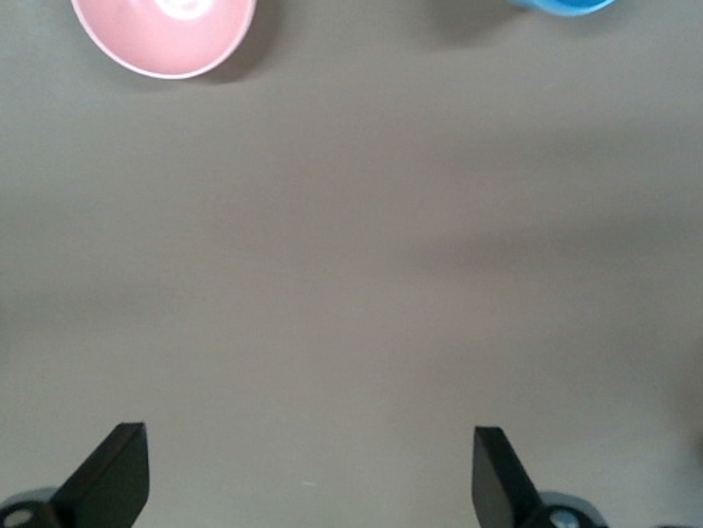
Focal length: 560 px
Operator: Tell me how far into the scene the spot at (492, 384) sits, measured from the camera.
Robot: Looks like 0.585 m.
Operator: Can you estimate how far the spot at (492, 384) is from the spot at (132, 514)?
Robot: About 0.488 m, straight-line.
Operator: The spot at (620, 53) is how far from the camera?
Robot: It's about 0.473 m away.
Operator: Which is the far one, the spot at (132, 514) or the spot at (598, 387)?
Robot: The spot at (598, 387), I'd say.
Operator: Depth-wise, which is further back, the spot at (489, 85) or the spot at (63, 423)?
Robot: The spot at (63, 423) lies farther out.
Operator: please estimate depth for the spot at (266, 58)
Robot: 0.470 m, roughly.
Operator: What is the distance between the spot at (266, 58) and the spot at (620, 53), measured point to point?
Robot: Best guess: 0.308 m.
